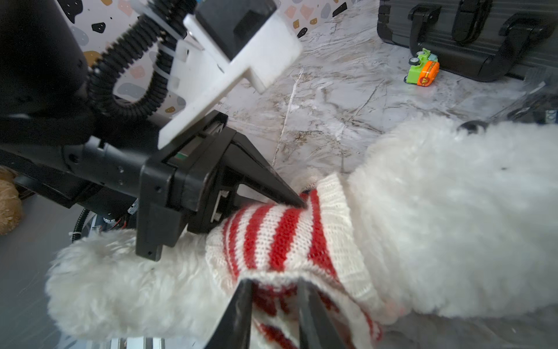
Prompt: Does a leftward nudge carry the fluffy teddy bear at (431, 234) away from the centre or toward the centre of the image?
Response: toward the centre

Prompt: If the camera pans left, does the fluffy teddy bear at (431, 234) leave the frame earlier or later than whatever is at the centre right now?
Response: earlier

